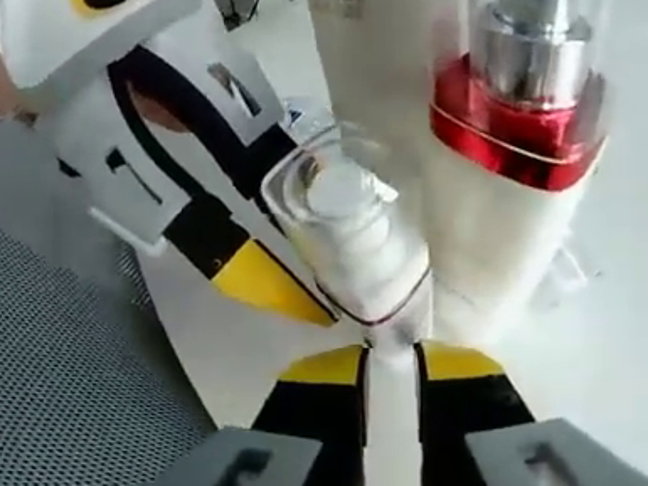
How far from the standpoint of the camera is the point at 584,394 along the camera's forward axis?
0.12 meters

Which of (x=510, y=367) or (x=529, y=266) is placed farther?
(x=510, y=367)

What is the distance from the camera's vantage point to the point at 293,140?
0.13 meters

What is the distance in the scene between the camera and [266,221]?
0.23 m

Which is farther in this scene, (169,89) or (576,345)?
(576,345)

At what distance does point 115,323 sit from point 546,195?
268 mm

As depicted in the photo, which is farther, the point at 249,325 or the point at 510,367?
the point at 249,325

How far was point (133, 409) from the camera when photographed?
0.18 metres

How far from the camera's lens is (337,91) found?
10.5cm

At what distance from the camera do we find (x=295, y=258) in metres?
0.21

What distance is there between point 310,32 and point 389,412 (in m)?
0.41

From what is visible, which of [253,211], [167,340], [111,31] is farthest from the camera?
[253,211]

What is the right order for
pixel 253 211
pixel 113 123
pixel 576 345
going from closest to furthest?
pixel 113 123 < pixel 576 345 < pixel 253 211

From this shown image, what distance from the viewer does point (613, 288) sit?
0.14 metres

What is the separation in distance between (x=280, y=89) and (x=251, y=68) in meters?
0.21

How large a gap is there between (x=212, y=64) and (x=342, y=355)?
0.359 feet

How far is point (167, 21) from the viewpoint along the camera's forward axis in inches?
3.93

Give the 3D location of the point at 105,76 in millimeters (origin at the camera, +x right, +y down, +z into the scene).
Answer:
(-81, -53, 98)

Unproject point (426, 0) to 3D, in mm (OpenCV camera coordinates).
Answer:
(20, -51, 60)

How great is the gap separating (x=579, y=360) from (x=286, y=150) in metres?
0.16

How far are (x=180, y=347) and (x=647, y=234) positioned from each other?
0.29m

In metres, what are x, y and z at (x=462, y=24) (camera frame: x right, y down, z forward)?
(0.027, -0.045, 0.059)

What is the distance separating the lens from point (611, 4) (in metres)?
0.29
